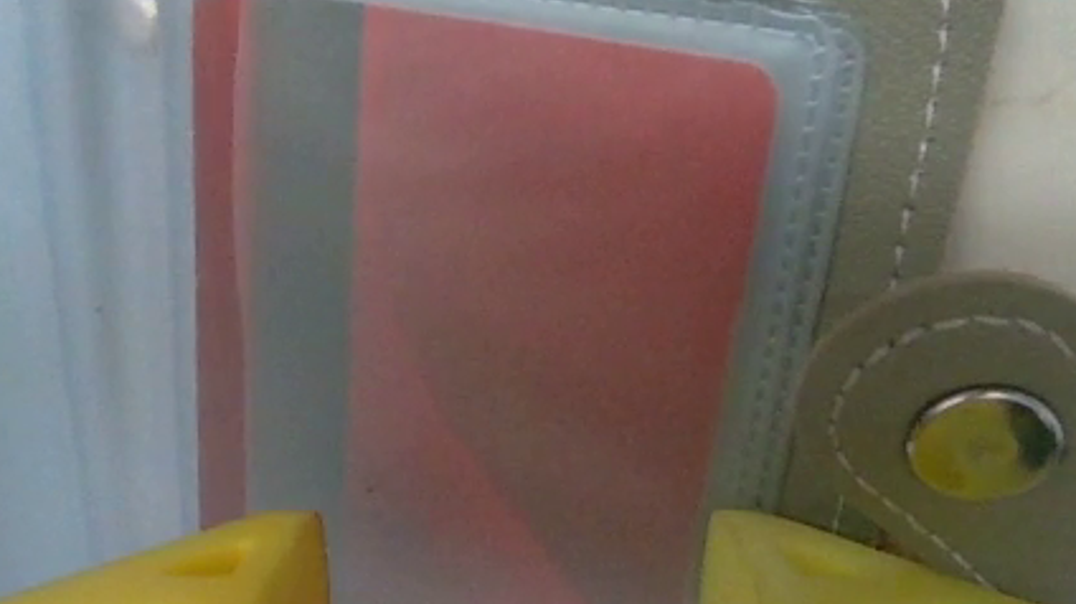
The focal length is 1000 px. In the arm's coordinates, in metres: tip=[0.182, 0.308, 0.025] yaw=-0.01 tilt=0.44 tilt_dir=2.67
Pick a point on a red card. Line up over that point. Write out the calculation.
Red card: at (539, 257)
Going straight down, the gripper lands at: (538, 534)
Error right in the picture ≈ 0.000 m
Error up in the picture ≈ 0.029 m
Picture right, in the arm's axes = (cos(yaw), sin(yaw)) = (cos(-0.01), sin(-0.01)) = (1.000, -0.010)
Picture up, in the arm's axes = (-sin(yaw), cos(yaw)) = (0.010, 1.000)
Move = error right × picture right + error up × picture up = 0.000 × (1.000, -0.010) + 0.029 × (0.010, 1.000) = (0.000, 0.029) m
New position = tip + move = (0.182, 0.308) + (0.000, 0.029) = (0.182, 0.337) m
Length of the move = √(0.000² + 0.029²) = 0.029 m
Lined up before the move (within 0.02 m)? 0.029 ≥ 0.02, so no
